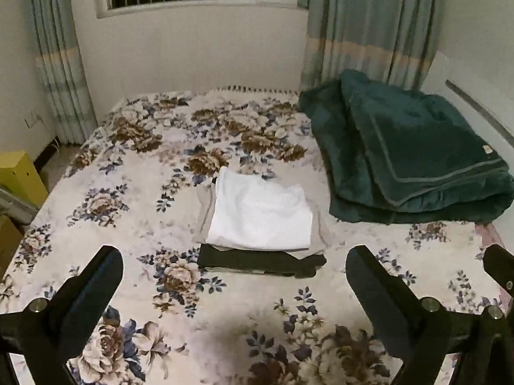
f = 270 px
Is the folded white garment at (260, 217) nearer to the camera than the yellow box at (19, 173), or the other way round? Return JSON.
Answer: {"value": "folded white garment"}
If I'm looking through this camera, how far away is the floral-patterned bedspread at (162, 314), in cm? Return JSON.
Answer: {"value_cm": 57.5}
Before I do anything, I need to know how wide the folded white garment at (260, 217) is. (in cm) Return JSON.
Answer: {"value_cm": 22.4}
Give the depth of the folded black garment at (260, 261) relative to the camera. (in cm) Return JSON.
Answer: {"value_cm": 60.3}
